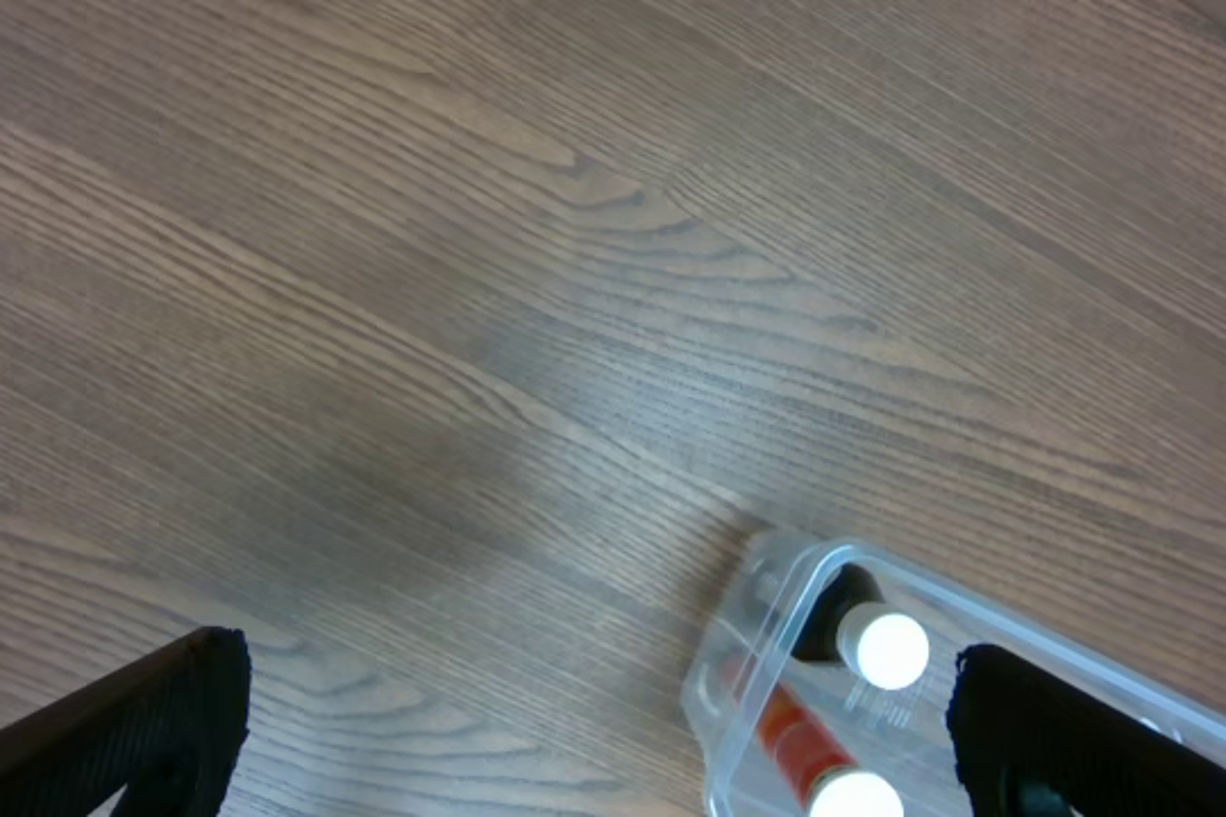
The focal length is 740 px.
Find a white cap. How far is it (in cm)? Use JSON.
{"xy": [879, 634], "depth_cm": 28.5}
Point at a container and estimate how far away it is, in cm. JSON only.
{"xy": [884, 725], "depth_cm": 40.9}
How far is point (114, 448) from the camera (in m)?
0.353
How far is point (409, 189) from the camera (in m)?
0.368
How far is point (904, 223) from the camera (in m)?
0.403
